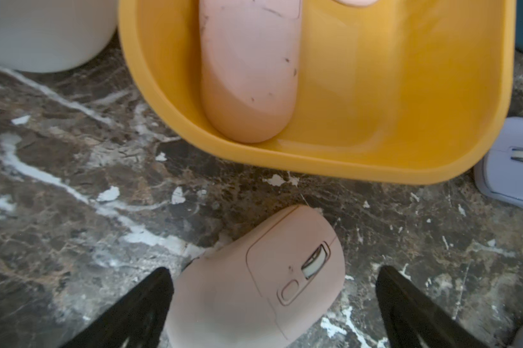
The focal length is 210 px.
Estimate the gripper-frame move that brings the fingertips to the yellow box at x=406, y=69. Answer in cm. Answer: right 9.6, up 7.1, forward 10.6
